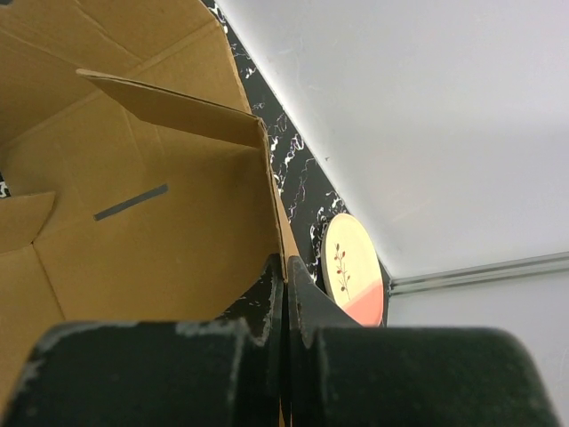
Which object, the spot at (x=104, y=34) or the spot at (x=5, y=269), has more distance to the camera? Answer in a sentence.
It's the spot at (x=5, y=269).
What's the camera depth reading for the spot at (x=275, y=76) (centimetres)? Answer in a sentence.
That's 55.1 cm.
The spot at (x=500, y=206) is how far from the camera (centimetres)? Tell me briefly.
Roughly 61.0 cm from the viewpoint.
Between the spot at (x=340, y=315) and the spot at (x=324, y=181), what's closest to the camera? Answer in a sentence.
Pretty sure it's the spot at (x=340, y=315).
Calculate the distance from the spot at (x=340, y=315) to the spot at (x=275, y=76). Use centimetres. Tell me briefly.
approx 53.0 cm
Estimate depth: the spot at (x=114, y=168). Use centimetres. Tell me briefly.
Approximately 19.6 cm.
What is the distance between the spot at (x=500, y=206) and the spot at (x=104, y=34), measured point to point (centimetres)? Tell me briefly.
roughly 64.8 cm
In three-dimensional space, how far apart are the spot at (x=324, y=181) and the spot at (x=114, y=168) (centimetres)? Answer in a sentence.
It comes to 44.6 cm.
